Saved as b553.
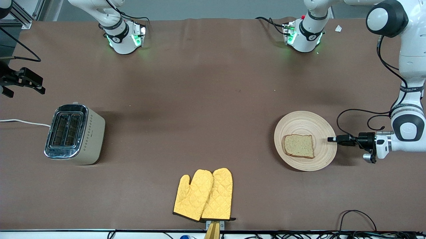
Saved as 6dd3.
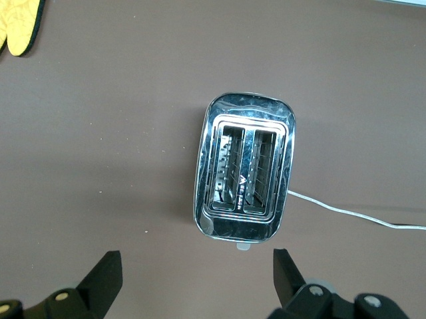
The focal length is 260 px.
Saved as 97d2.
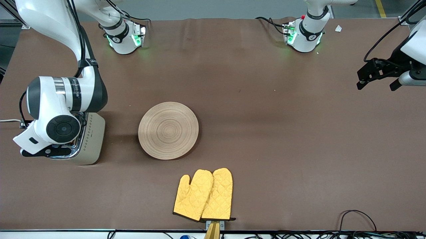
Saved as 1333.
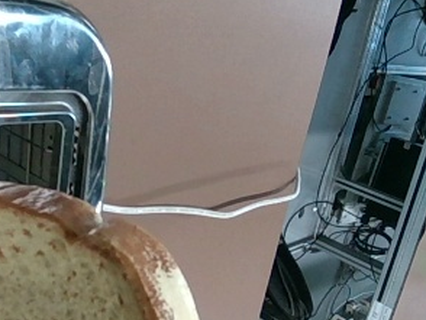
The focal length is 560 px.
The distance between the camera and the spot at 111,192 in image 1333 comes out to 54.7 cm.
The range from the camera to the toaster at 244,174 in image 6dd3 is 42.0 cm.
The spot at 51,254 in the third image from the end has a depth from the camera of 60.7 cm.
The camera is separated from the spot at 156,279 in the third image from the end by 61.8 cm.
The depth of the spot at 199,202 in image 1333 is 65.5 cm.
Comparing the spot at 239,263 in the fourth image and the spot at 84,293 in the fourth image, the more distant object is the spot at 239,263 in the fourth image.
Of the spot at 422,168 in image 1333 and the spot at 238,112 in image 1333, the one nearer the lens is the spot at 238,112 in image 1333.
